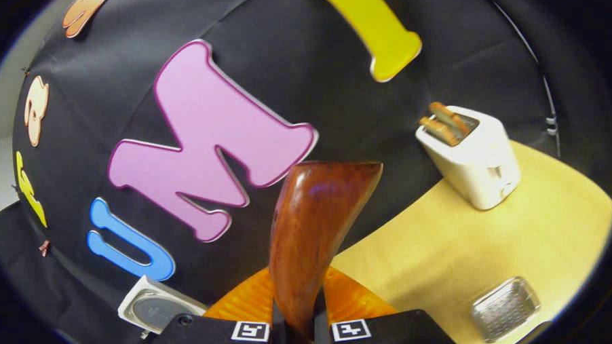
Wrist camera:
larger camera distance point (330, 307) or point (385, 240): point (385, 240)
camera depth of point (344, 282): 10.8cm
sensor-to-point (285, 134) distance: 34.6cm
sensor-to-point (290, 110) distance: 33.4cm
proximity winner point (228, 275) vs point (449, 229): point (449, 229)
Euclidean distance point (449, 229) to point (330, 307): 42.7cm
